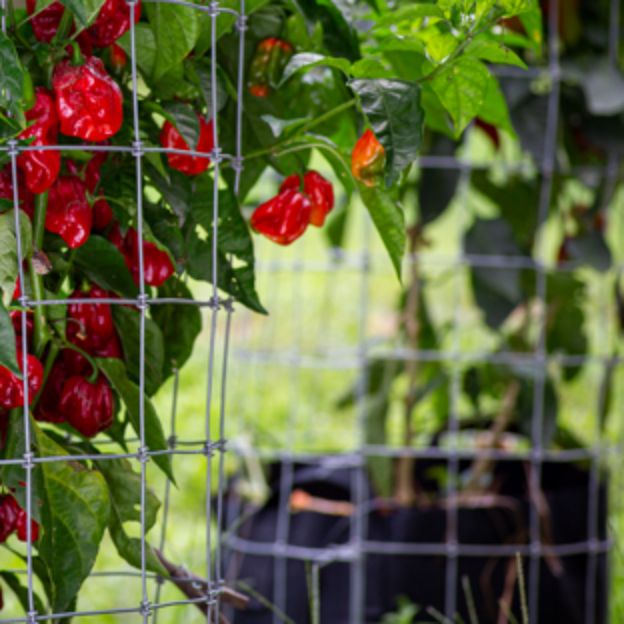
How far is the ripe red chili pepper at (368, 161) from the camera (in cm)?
178.0
